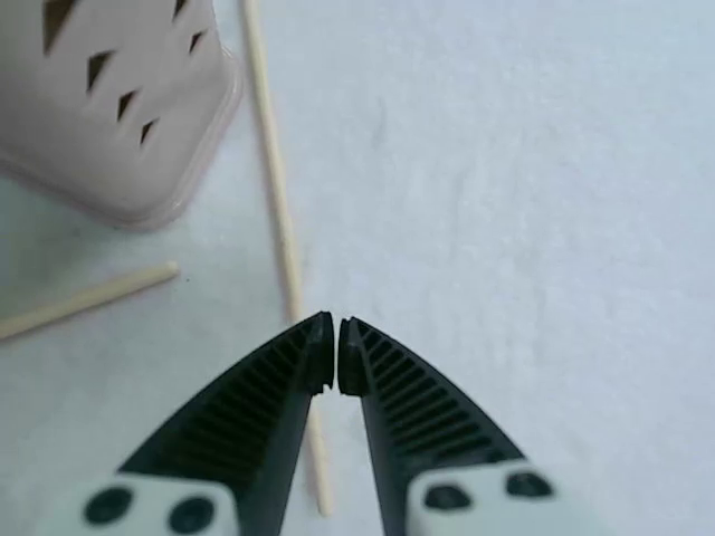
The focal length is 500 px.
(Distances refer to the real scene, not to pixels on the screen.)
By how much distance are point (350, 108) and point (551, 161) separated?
8.0cm

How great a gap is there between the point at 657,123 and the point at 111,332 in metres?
0.221

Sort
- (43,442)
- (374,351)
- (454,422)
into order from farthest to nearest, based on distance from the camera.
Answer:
(43,442), (374,351), (454,422)

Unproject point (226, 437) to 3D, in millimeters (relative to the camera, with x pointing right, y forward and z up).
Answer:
(-25, 89, -30)

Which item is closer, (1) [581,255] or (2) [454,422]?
(2) [454,422]

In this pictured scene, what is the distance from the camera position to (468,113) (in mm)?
195

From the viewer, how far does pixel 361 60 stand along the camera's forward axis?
0.634 feet

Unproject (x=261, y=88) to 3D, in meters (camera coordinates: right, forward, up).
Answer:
(-0.039, 0.186, 0.066)

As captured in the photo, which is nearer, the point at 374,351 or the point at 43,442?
the point at 374,351

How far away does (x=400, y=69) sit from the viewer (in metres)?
0.195

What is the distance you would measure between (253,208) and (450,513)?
0.437 ft

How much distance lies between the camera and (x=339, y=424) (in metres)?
0.173

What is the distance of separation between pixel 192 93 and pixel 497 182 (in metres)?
0.112

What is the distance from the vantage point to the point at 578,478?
0.591 ft

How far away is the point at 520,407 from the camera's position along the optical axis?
0.594ft

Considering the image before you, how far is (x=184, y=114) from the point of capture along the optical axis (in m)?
0.152

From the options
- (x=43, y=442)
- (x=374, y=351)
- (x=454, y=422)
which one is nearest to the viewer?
(x=454, y=422)

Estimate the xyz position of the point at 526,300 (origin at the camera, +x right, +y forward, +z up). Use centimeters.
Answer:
(5.9, 18.7, -1.2)

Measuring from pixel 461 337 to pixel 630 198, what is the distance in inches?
3.47

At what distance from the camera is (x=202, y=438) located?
89 millimetres

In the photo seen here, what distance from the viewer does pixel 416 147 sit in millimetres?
191

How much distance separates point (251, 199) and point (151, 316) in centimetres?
5.3
